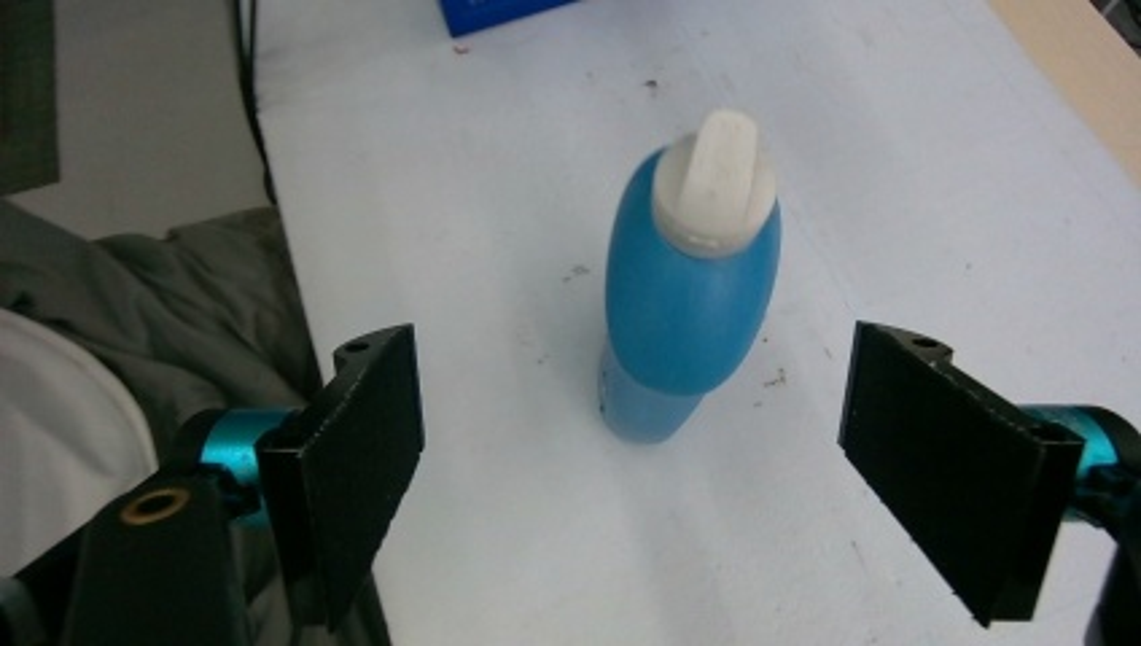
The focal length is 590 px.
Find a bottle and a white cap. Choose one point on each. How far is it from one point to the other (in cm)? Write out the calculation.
Bottle: at (695, 238), depth ≈ 15.6 cm
White cap: at (714, 178), depth ≈ 15.3 cm
Difference across the image ≈ 1.6 cm
Depth difference = 15.6 - 15.3 = 0.3 cm
Total distance = √(difference across the image² + depth difference²) = √(1.6² + 0.3²) = 1.6 cm
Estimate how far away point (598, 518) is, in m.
0.310
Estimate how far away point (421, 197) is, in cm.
37.4
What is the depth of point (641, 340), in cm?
17.4
